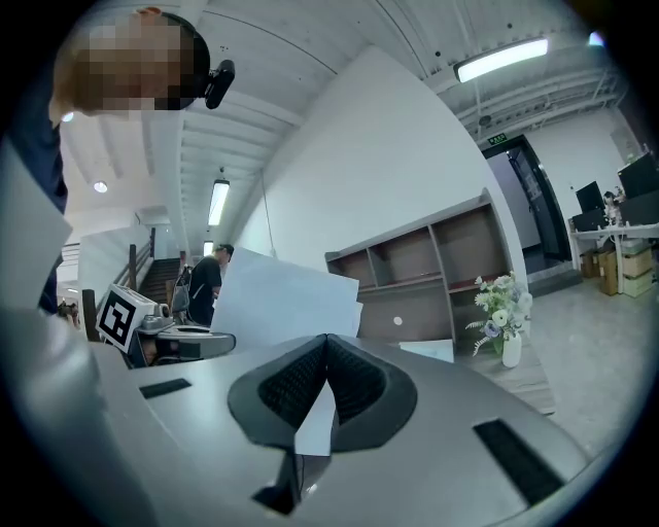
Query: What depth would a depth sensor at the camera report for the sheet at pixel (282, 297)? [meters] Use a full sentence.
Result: Measured from the camera, the sheet at pixel (282, 297) is 0.224 m away.
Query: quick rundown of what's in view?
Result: A dark gripper, white sheets or panels, an open shelf unit, a vase of flowers, a black-and-white marker, two people, stairs, and a doorway with desks and monitors off to the right.
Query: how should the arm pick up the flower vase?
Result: Grip the vase body gently below the blooms and keep it upright so it doesn't tip or crush the flowers.
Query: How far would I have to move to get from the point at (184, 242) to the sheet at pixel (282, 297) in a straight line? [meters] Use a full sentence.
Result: The actual distance between the point at (184, 242) and the sheet at pixel (282, 297) is close to 4.794 m.
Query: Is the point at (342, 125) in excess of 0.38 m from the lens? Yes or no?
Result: Yes.
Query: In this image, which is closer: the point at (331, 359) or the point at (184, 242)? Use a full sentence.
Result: Between the point at (331, 359) and the point at (184, 242), the lens is nearest to the point at (331, 359).
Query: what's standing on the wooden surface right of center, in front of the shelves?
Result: a white vase of flowers
